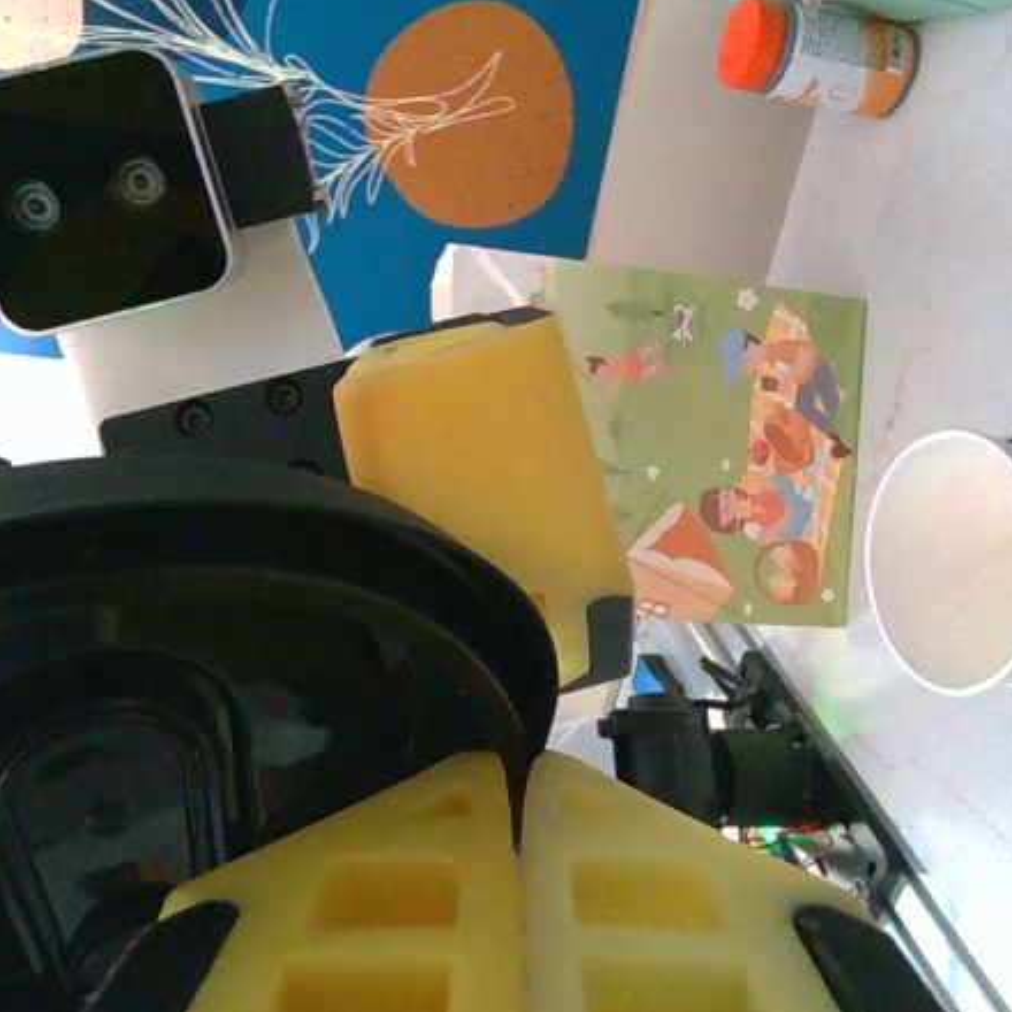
Q1. Estimate depth: the lid at x=750, y=60.
A1. Approximately 52.8 cm.

Q2. The orange-capped bottle, length end to end?
A2. I'd say 11.8 cm.

